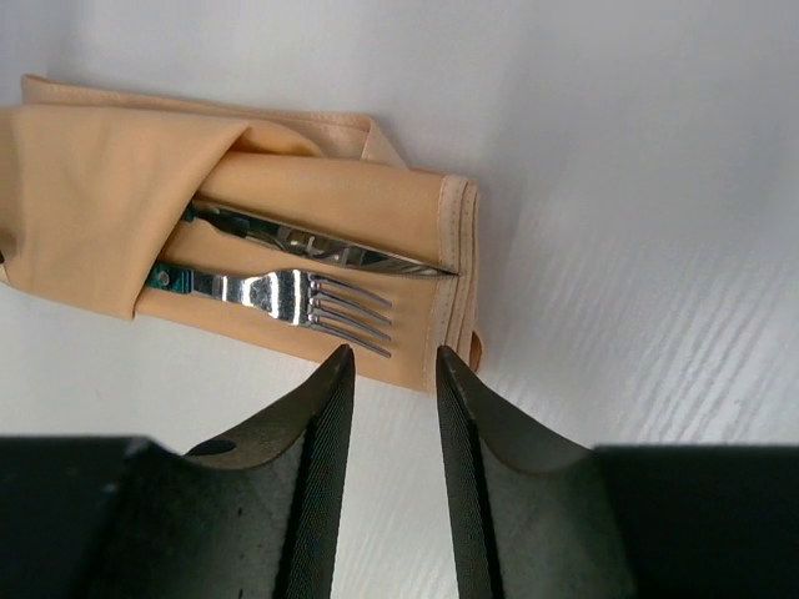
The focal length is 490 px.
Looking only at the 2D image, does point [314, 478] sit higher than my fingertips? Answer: No
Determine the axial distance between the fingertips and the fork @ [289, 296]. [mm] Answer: 44 mm
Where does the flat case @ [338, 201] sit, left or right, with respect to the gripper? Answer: Left
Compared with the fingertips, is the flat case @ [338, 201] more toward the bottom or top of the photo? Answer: Top
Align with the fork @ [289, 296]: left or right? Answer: Left
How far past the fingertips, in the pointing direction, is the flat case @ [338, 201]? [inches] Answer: 2.3 in
